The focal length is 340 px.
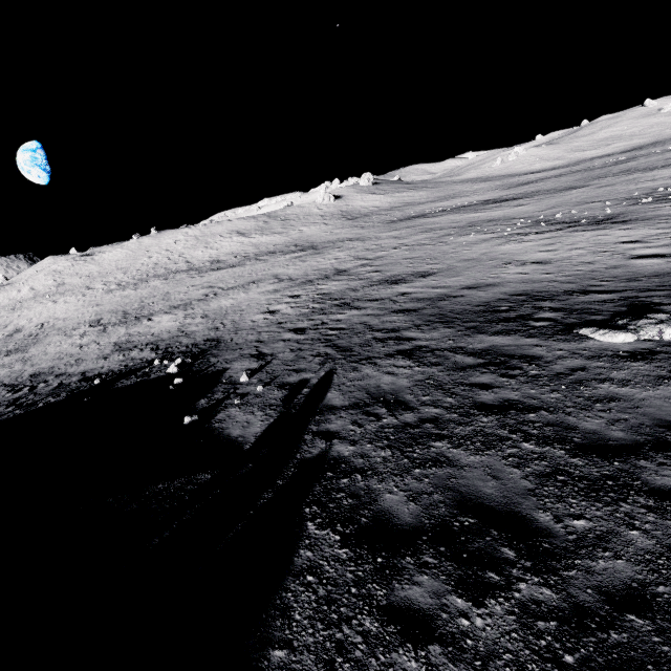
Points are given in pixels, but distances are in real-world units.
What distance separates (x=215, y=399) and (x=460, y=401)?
23.6 feet

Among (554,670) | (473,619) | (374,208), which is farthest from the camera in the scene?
(374,208)

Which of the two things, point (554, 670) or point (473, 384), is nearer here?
point (554, 670)

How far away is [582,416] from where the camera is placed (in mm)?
6652

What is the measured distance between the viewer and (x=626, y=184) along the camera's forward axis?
116 feet

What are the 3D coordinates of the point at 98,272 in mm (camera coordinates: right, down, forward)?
(-39217, -10475, 55406)

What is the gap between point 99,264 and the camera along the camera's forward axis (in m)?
59.6

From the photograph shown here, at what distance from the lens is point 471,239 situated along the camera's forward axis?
27297 millimetres

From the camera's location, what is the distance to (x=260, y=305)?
921 inches

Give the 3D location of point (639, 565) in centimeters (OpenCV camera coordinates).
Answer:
(355, 269, 393)

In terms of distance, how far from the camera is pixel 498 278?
17.3m

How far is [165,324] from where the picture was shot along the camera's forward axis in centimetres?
2522

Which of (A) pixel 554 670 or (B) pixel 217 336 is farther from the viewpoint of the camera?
(B) pixel 217 336

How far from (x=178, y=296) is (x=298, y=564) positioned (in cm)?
3347

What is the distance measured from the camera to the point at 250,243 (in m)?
53.8

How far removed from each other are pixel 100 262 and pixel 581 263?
7064 centimetres

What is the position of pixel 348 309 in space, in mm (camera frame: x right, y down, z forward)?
(691, -1354, 17688)

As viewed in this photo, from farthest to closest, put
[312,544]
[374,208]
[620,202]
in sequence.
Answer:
[374,208]
[620,202]
[312,544]

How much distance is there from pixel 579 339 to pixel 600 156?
311 feet

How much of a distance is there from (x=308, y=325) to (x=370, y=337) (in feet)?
14.0

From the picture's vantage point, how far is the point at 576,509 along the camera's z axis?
477 centimetres

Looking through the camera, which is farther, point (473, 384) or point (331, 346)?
point (331, 346)

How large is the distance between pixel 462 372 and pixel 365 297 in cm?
1076
